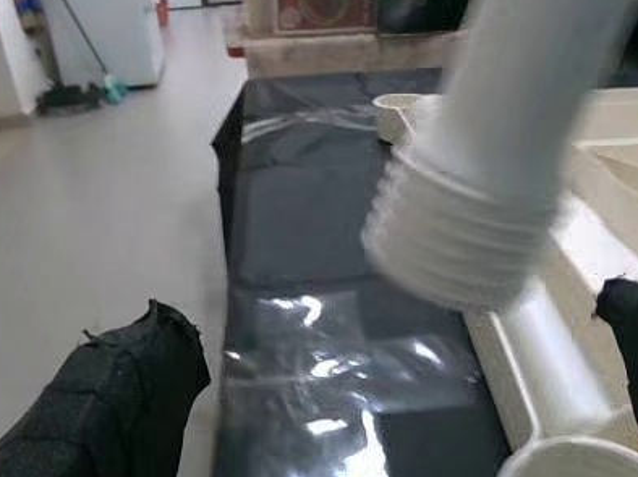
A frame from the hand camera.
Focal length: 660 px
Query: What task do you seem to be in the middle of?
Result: I seem to be handling a white ribbed plastic piece above a table covered in shiny black material.
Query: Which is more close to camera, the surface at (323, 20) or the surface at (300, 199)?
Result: the surface at (300, 199)
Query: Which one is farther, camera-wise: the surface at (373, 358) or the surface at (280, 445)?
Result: the surface at (373, 358)
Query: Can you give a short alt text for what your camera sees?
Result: White ribbed tube above a black-covered table
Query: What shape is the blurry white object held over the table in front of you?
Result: Roughly cylindrical, with a ribbed end
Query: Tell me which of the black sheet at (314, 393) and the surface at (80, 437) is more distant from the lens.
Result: the black sheet at (314, 393)
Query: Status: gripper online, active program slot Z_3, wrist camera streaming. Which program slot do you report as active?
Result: The active program slot is Z_3.
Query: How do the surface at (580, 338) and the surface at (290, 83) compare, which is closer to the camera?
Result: the surface at (580, 338)
